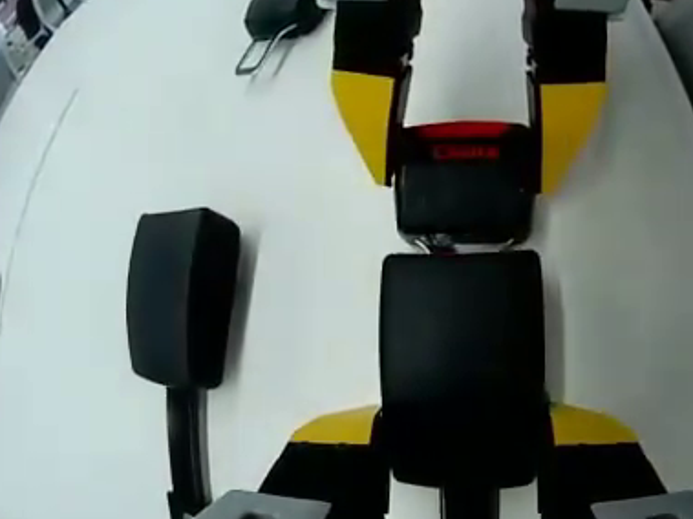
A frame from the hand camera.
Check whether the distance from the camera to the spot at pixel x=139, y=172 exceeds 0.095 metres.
yes

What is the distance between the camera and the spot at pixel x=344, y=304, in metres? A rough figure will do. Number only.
0.15

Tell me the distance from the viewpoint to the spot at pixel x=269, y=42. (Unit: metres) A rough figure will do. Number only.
0.21

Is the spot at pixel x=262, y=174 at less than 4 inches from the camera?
no

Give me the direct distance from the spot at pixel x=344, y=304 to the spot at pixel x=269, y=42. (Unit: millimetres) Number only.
169

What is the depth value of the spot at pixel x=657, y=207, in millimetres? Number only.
113

